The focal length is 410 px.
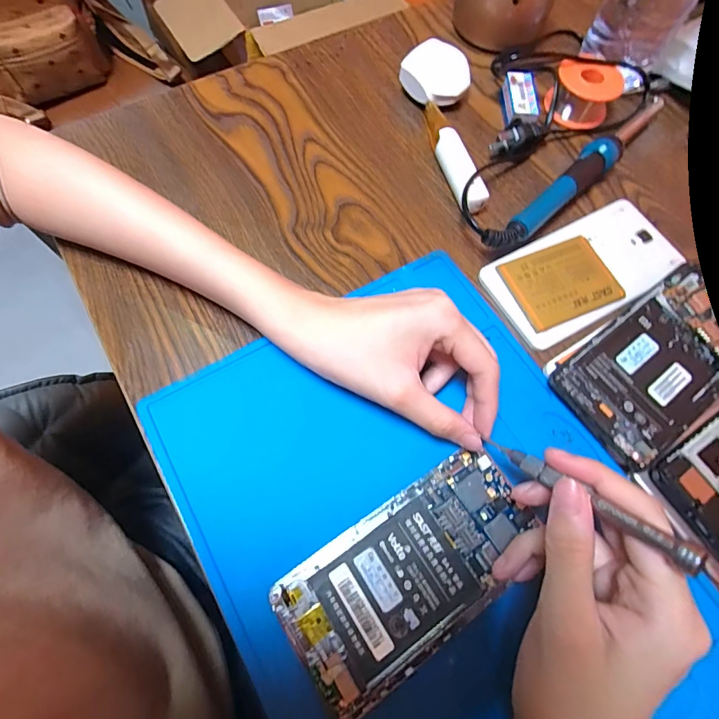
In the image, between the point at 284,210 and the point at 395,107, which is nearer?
the point at 284,210

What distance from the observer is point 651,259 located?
0.30 meters

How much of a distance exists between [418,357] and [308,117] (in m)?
0.25

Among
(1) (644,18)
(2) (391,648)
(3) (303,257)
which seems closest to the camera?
(2) (391,648)

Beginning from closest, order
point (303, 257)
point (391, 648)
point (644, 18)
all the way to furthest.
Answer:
point (391, 648) < point (303, 257) < point (644, 18)

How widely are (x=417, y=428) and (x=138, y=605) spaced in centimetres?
25.8

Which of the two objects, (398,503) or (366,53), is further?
(366,53)

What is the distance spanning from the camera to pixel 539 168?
0.34m

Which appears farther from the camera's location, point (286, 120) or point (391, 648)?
point (286, 120)

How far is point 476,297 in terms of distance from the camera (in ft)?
0.94

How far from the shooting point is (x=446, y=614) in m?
0.21

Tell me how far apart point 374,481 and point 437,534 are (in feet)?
0.14

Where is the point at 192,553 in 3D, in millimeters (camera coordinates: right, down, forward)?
(-176, 203, 430)

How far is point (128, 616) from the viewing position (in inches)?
11.76

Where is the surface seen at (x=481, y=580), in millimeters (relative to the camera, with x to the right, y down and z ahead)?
(64, 116, 215)

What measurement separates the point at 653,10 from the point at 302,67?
11.21 inches

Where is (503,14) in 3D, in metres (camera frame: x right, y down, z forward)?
(0.132, -0.315, 0.375)

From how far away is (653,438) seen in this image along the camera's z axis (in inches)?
9.39

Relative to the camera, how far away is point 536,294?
278 millimetres

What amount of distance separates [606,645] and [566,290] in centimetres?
20.5

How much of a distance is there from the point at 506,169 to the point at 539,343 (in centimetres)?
15.8

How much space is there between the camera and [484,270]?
0.29m

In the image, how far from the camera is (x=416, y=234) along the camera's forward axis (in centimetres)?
30.5
